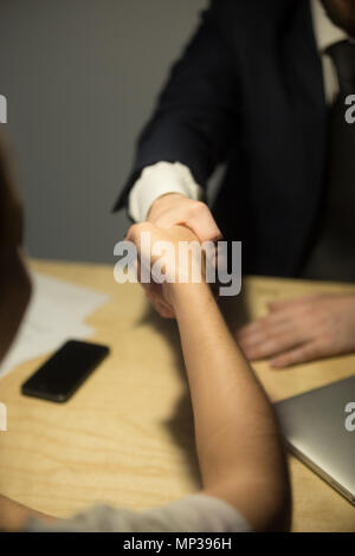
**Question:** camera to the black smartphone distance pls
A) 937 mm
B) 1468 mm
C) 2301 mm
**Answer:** A

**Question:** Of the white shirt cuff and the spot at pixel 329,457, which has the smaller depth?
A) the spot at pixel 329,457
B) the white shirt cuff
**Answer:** A

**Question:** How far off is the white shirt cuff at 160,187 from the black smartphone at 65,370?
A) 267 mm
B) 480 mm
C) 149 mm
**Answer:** A

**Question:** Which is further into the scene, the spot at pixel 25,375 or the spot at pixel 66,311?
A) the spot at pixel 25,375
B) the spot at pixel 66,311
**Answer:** B

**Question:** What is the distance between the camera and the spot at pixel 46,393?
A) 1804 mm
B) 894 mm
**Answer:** B

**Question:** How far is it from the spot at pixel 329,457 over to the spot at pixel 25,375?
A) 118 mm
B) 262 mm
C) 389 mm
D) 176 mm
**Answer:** C

